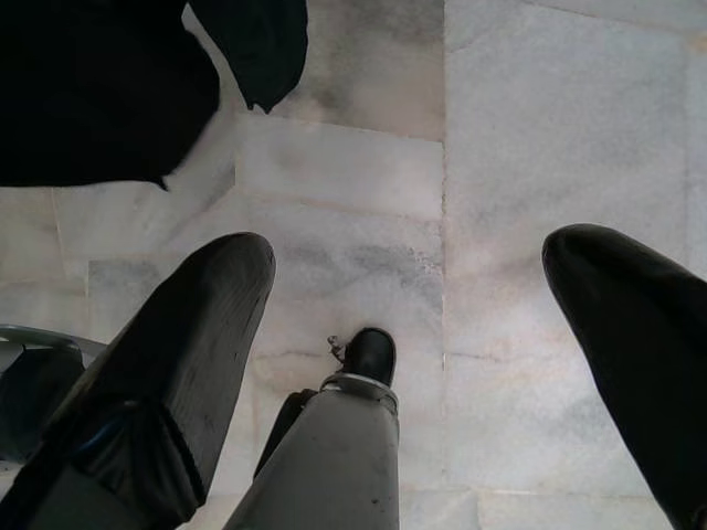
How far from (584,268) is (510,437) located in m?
0.60

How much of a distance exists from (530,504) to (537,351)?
0.21 meters

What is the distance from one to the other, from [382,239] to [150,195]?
1.160 ft

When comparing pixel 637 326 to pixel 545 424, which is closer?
pixel 637 326

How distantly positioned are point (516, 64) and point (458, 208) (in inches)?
8.43

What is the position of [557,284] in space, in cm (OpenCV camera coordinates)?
(4.6, 0.5, 9.9)

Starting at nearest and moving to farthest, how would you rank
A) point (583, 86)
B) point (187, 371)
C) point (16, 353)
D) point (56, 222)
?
point (187, 371) < point (16, 353) < point (583, 86) < point (56, 222)

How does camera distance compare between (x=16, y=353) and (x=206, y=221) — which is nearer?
(x=16, y=353)

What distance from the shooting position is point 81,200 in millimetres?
680

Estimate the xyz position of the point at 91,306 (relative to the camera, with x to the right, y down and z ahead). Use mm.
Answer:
(-401, 67, 677)

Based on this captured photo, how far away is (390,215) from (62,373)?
0.42 meters

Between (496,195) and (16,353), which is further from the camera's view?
(496,195)

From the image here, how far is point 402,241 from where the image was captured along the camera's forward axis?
62.3 cm

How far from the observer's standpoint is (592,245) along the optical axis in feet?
0.29

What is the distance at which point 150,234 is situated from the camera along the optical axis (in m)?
0.66

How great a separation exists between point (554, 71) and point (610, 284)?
63.5cm

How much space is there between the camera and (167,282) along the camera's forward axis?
0.08 metres

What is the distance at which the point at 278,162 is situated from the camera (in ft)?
2.10

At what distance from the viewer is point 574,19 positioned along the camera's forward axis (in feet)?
1.98

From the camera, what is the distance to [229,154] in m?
0.65

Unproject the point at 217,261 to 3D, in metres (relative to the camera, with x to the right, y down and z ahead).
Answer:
(-0.025, 0.000, 0.080)

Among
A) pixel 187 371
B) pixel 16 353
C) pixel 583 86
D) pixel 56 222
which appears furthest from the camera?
pixel 56 222

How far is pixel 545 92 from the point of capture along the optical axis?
1.990 ft
